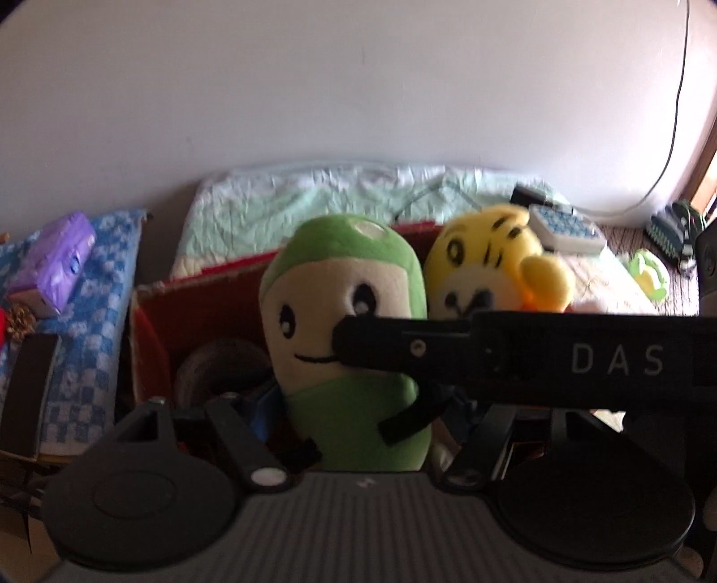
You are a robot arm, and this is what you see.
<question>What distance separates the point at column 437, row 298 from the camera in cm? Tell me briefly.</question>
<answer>Roughly 24.8 centimetres.</answer>
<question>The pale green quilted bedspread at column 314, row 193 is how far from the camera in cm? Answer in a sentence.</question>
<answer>The depth is 52.0 centimetres.</answer>
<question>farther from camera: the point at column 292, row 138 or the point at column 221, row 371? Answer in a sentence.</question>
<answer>It's the point at column 292, row 138.</answer>
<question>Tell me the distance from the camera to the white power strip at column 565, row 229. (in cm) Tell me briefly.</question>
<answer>Roughly 51.1 centimetres from the viewpoint.</answer>
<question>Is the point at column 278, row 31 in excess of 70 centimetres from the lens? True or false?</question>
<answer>False</answer>
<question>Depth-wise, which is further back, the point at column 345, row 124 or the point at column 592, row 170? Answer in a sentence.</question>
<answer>That would be the point at column 592, row 170.</answer>
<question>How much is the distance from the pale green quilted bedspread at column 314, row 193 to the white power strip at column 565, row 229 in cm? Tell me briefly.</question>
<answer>Looks like 44.0 centimetres.</answer>
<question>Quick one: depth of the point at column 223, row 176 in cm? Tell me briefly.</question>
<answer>Somewhere near 52.1 centimetres.</answer>
